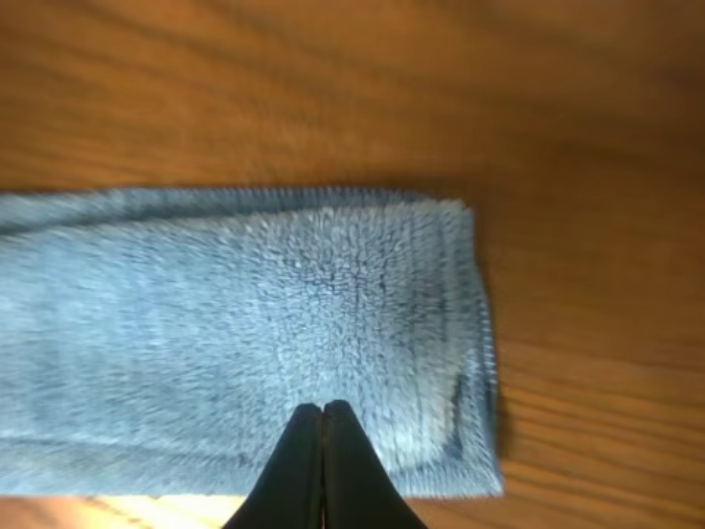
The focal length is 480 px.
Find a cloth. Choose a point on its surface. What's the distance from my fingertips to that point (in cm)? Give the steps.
Where the fingertips would meet: pixel (314, 437), depth ≈ 9.5 cm
Cloth: pixel (100, 332), depth ≈ 17.5 cm
Ahead = object depth - fingertip depth = 17.5 - 9.5 = 8.0 cm
Right of the fingertips ≈ -7.9 cm
Down from the fingertips ≈ -0.9 cm
Distance = sqrt(ahead^2 + right^2 + down^2) = sqrt(8.0^2 + (-7.9)^2 + (-0.9)^2) = 11.3 cm
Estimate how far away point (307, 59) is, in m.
0.168
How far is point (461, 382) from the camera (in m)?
0.157
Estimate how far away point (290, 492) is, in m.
0.060
